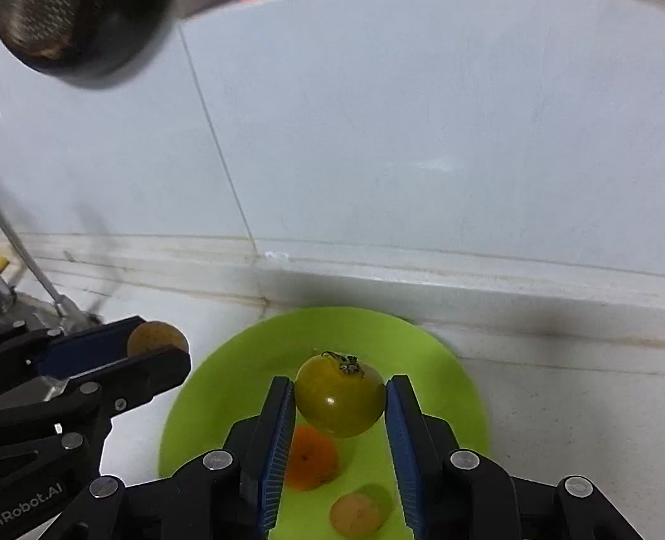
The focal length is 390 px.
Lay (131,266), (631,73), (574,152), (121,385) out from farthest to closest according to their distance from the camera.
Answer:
(131,266)
(574,152)
(631,73)
(121,385)

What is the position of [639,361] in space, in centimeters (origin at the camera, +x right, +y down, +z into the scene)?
(24.5, 7.1, 23.1)

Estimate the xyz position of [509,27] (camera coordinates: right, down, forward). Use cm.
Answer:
(8.9, -12.5, 15.4)

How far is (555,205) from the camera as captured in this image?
0.706 feet

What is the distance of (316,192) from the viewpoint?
27.1 cm

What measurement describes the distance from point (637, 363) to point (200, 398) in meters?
0.345

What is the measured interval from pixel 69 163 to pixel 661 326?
571 millimetres

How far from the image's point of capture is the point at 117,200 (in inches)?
13.71

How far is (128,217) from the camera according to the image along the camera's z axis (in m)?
0.362

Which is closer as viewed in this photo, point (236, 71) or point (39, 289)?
point (236, 71)

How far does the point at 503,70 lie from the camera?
0.564 feet

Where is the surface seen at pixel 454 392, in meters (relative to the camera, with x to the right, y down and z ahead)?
(0.080, 0.080, 0.236)

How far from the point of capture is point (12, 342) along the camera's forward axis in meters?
0.127

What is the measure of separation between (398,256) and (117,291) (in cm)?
33.5

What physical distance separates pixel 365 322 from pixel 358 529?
154 mm

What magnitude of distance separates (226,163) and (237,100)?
0.055 metres

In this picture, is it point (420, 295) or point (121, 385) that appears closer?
point (121, 385)

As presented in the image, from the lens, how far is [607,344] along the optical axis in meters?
0.251

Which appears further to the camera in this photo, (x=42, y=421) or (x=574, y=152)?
(x=574, y=152)

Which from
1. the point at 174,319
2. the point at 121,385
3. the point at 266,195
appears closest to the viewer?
the point at 121,385

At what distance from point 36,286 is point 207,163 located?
1.399 ft

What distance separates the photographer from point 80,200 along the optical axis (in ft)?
1.212

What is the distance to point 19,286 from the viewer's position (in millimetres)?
492
